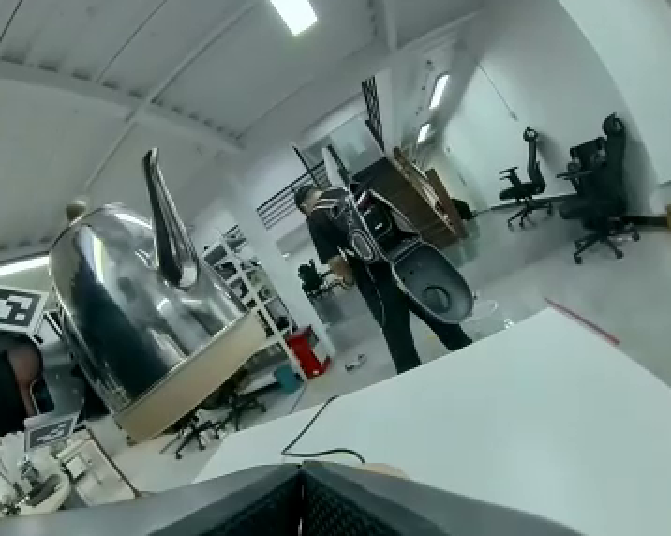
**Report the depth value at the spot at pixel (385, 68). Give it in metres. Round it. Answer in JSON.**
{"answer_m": 3.0}

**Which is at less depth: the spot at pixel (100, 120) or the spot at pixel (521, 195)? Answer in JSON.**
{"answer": "spot at pixel (100, 120)"}

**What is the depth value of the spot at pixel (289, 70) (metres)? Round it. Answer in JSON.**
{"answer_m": 2.7}

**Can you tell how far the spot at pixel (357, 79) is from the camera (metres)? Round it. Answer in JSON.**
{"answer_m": 3.0}

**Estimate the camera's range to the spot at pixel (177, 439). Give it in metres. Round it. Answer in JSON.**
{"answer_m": 3.0}

